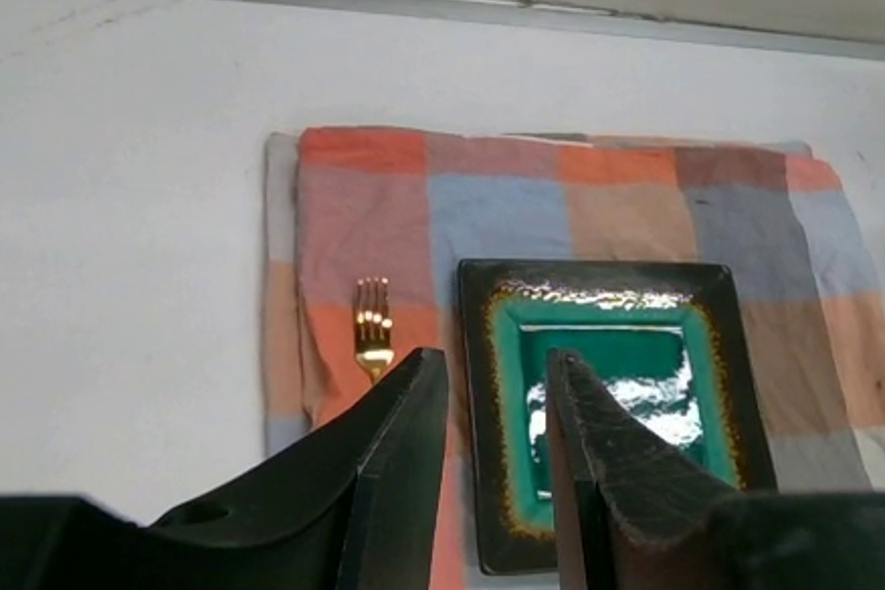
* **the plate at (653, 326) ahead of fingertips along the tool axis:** 9.8 inches
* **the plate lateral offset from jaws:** 3.9 inches right
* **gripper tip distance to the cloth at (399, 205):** 16.5 inches
